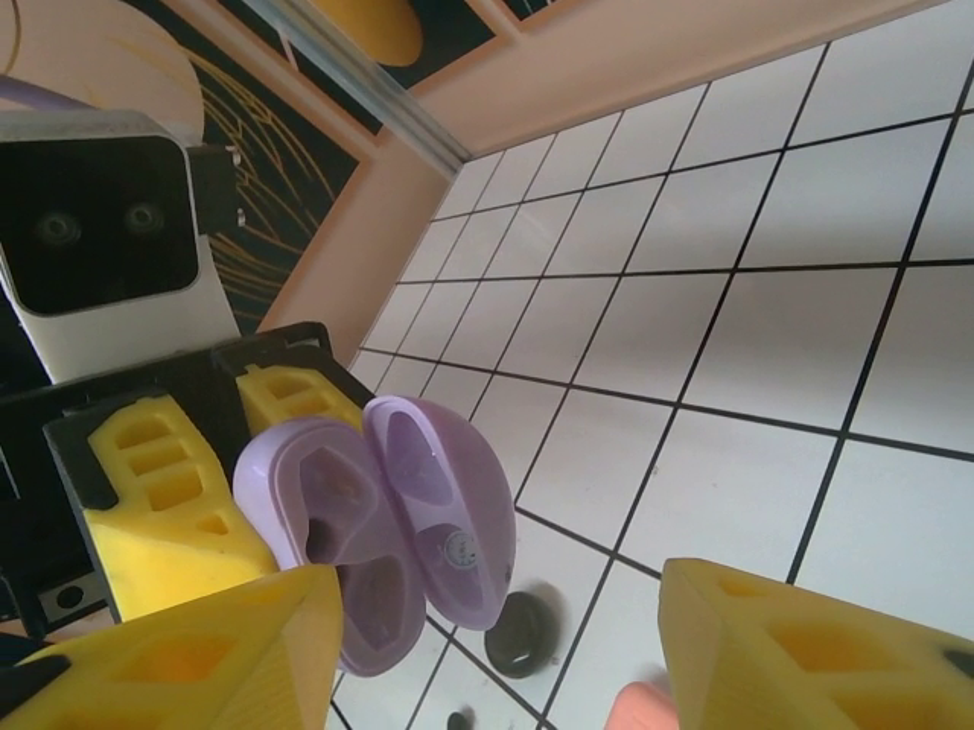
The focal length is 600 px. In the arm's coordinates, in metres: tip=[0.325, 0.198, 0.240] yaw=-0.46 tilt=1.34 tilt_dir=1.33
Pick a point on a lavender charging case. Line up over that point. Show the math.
Lavender charging case: at (434, 510)
Going straight down, the gripper lands: below the image
Error right in the image ≈ -0.012 m
Error up in the image ≈ 0.018 m
Image right, in the arm's axes = (cos(yaw), sin(yaw)) = (cos(-0.46), sin(-0.46)) = (0.896, -0.444)
Image up, in the arm's axes = (-sin(yaw), cos(yaw)) = (0.444, 0.896)
Move = error right × image right + error up × image up = -0.012 × (0.896, -0.444) + 0.018 × (0.444, 0.896) = (-0.003, 0.021) m
New position = tip + move = (0.325, 0.198) + (-0.003, 0.021) = (0.322, 0.219) m
Distance to move = √((-0.003)² + 0.021²) = 0.021 m
Lined up before moving (within 0.02 m)? 0.021 ≥ 0.02, so no
